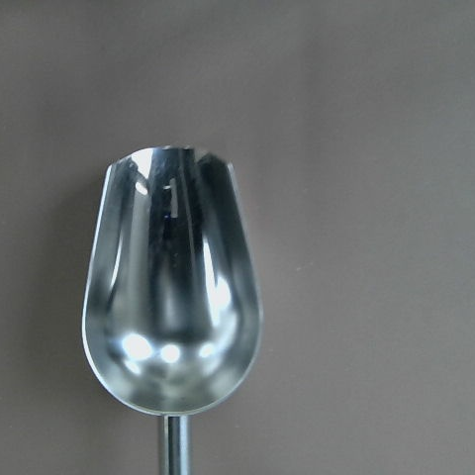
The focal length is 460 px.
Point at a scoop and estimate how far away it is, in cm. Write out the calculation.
Position in the image: (168, 363)
Edge pixels: (160, 416), (193, 149)
Size in pixels = sqrt((193 - 160)^2 + (416 - 149)^2) = 269 px
Real size: about 16.6 cm
Distance = focal length * real size / size in pixels = 460 * 16.6 / 269 = 28.4 cm
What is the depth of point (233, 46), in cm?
30.5
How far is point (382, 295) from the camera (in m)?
0.308
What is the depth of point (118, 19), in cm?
30.8
